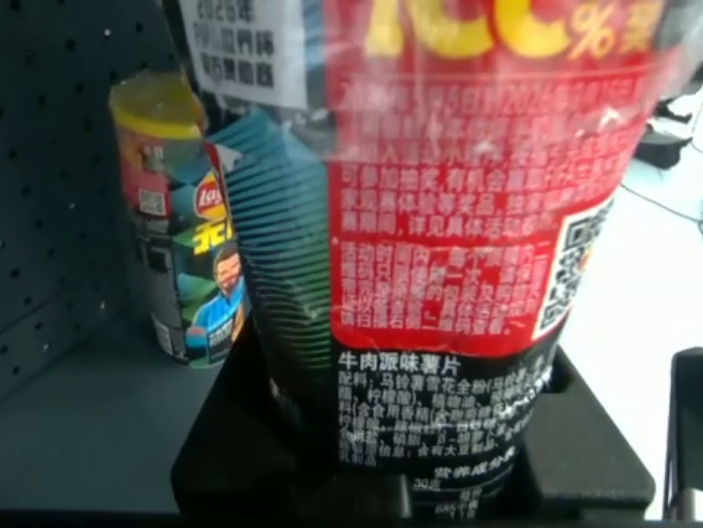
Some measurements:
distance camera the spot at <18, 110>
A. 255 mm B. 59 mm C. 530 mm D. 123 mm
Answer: A
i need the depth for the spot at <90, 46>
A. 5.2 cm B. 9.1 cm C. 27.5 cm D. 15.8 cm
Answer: C
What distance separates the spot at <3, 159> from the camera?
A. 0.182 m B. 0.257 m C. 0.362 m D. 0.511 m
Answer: B
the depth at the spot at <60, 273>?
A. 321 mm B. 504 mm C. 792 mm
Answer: A
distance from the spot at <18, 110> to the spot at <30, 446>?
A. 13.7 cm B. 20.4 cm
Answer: B
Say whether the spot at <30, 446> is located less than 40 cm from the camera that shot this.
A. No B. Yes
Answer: B
